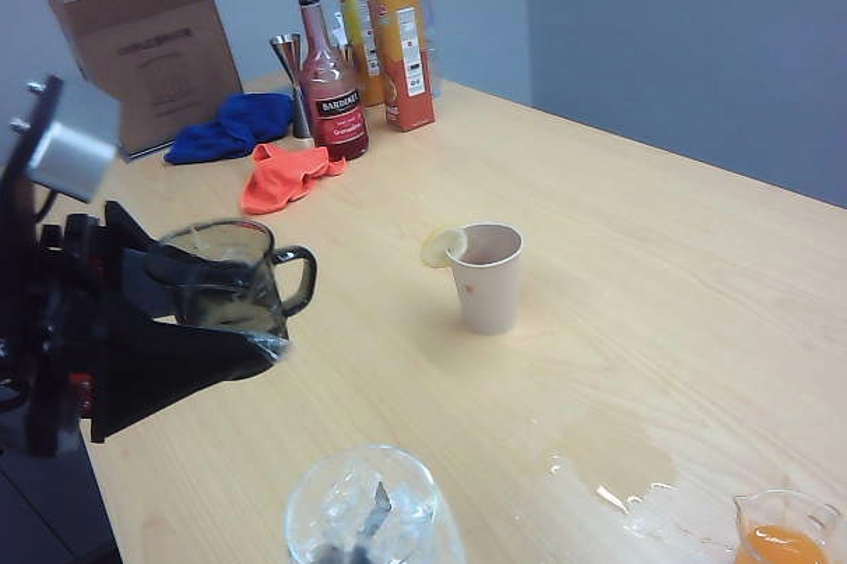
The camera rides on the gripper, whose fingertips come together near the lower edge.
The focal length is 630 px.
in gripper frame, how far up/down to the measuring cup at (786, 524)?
The gripper should go 27cm down.

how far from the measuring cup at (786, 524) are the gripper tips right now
44cm, roughly.

